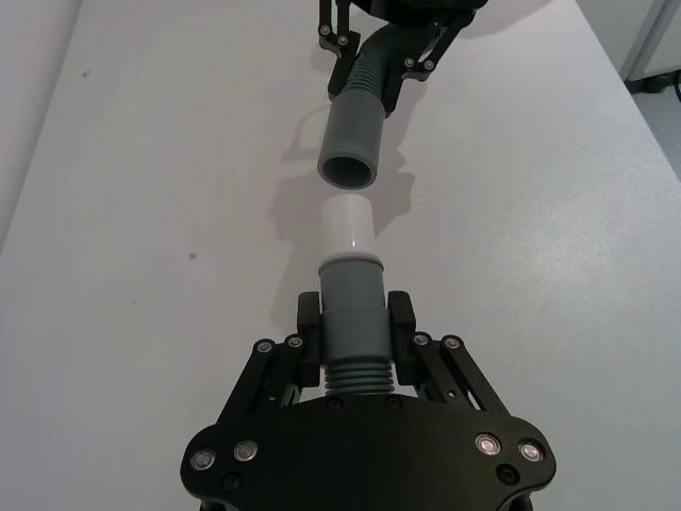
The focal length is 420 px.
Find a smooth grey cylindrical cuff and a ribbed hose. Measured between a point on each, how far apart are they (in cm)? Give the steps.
Smooth grey cylindrical cuff: at (351, 146), depth ≈ 20.6 cm
Ribbed hose: at (355, 377), depth ≈ 14.7 cm
Difference across the image ≈ 9.5 cm
Depth difference = 20.6 - 14.7 = 5.9 cm
Straight-line distance = √(difference across the image² + depth difference²) = √(9.5² + 5.9²) = 11.2 cm
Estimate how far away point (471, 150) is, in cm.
30.2
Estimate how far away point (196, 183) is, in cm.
36.6
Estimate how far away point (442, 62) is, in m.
0.350
